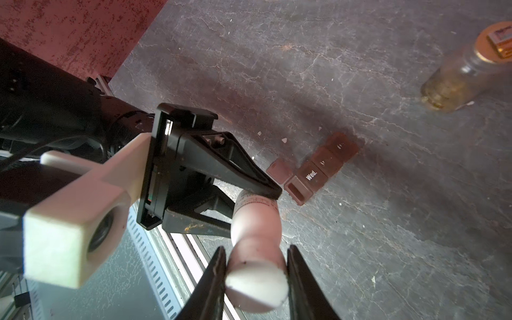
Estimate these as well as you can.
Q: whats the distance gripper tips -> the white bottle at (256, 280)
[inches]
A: About 0.5 inches from the white bottle at (256, 280).
